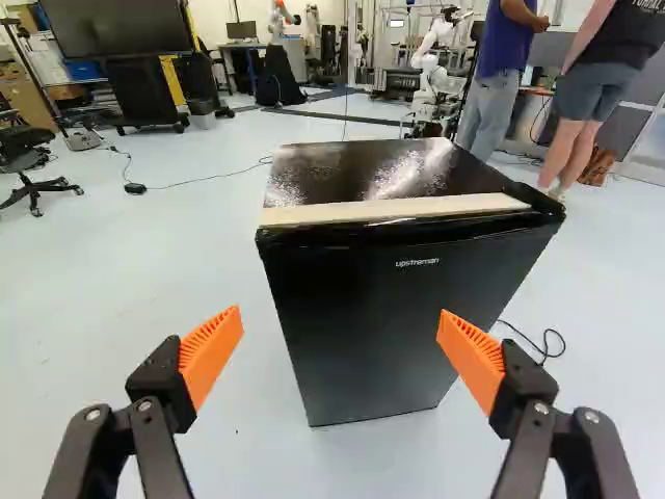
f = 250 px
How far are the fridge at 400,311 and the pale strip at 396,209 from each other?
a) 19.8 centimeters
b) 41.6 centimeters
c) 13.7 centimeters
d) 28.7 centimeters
a
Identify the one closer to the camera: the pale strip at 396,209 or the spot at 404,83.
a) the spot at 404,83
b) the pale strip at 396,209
b
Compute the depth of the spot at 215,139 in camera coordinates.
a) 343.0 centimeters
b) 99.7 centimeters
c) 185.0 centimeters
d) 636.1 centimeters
a
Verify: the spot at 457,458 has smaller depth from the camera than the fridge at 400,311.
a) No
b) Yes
a
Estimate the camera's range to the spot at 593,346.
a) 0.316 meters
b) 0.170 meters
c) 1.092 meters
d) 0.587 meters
c
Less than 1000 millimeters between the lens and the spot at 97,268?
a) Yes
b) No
b
